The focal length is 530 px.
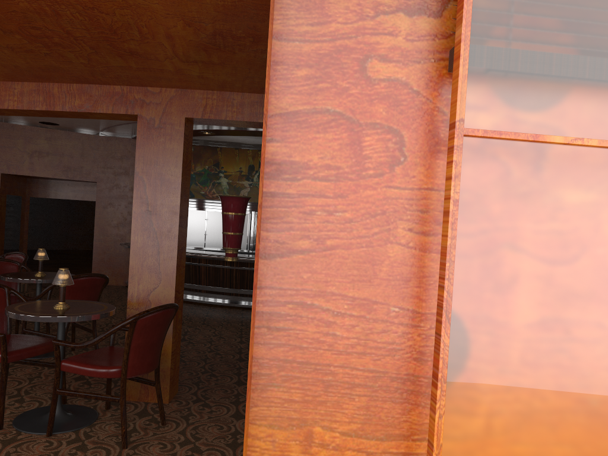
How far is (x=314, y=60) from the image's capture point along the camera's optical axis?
129 cm

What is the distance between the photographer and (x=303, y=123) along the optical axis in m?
1.30

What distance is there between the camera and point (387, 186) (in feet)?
4.30

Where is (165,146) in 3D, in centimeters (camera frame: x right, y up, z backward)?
(-99, 63, -374)

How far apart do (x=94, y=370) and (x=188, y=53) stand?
1.88m

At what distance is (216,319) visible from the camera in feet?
30.2

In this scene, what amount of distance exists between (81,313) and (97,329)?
308 cm

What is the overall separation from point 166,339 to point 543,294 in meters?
3.02

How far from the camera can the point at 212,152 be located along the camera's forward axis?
43.0 feet

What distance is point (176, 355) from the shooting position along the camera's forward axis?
3.91 meters

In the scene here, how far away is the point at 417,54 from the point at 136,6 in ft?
4.98

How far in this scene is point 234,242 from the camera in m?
6.03

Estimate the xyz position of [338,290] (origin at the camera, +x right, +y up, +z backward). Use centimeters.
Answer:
(9, -14, -131)

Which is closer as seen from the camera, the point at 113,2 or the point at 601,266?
the point at 601,266

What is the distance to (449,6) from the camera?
4.30ft

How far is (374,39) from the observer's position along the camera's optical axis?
51.3 inches

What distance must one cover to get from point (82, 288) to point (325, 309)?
3718mm

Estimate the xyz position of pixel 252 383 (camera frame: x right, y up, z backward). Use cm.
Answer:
(-13, -37, -130)

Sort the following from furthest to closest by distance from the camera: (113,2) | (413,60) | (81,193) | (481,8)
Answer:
1. (81,193)
2. (113,2)
3. (413,60)
4. (481,8)

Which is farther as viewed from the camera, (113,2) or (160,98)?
(160,98)

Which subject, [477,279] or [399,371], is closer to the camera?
[477,279]

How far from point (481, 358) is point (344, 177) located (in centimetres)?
54

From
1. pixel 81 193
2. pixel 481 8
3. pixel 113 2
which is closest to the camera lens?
pixel 481 8
